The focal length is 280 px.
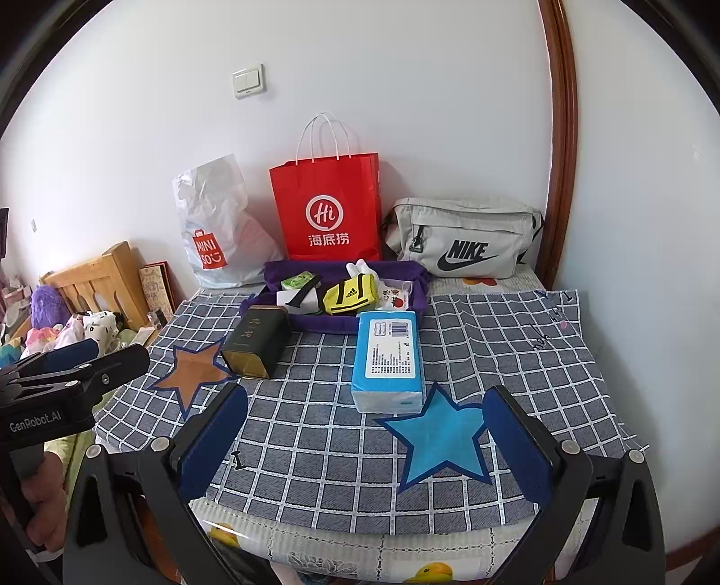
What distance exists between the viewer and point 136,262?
809 millimetres

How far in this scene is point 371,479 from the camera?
0.29 metres

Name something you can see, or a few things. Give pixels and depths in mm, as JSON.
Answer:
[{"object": "grey checked cloth", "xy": [495, 342], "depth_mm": 454}]

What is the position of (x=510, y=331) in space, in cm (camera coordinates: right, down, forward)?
(27.1, 4.8, 47.2)

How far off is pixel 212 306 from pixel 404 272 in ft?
1.53

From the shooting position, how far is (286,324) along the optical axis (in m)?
0.48

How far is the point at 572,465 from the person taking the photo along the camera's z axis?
0.177 ft

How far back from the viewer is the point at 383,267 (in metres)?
0.63

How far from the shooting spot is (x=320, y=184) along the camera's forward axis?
55.1 cm

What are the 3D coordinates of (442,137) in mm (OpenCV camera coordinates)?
(188, -416, 571)

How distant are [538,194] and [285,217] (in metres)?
0.68

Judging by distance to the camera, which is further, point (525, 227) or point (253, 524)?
point (525, 227)

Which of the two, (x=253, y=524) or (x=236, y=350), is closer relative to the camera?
(x=253, y=524)

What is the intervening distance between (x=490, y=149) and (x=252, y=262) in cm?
66.1

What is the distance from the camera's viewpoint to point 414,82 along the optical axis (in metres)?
0.49

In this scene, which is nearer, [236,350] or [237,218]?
[236,350]

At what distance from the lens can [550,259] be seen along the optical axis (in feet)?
2.23

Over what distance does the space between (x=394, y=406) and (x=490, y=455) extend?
144 millimetres
